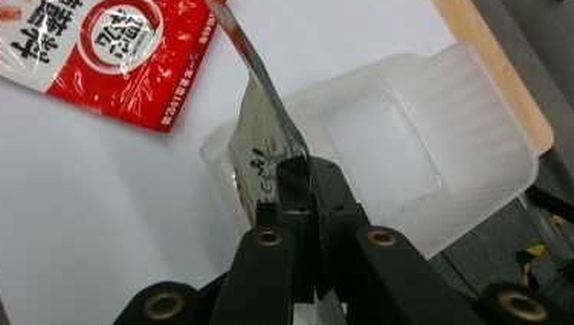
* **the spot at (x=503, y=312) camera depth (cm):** 5.2
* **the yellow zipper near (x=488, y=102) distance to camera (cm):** Yellow zipper not found
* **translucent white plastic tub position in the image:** (x=441, y=124)
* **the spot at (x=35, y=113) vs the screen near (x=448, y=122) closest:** Not found
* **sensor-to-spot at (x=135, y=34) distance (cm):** 28.5
